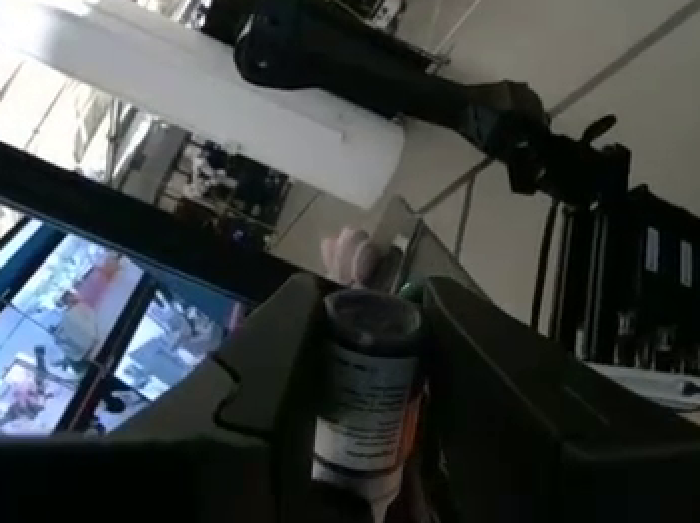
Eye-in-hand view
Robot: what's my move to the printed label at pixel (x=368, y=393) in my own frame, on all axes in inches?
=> left: 0.1 in, down: 0.2 in and back: 0.7 in
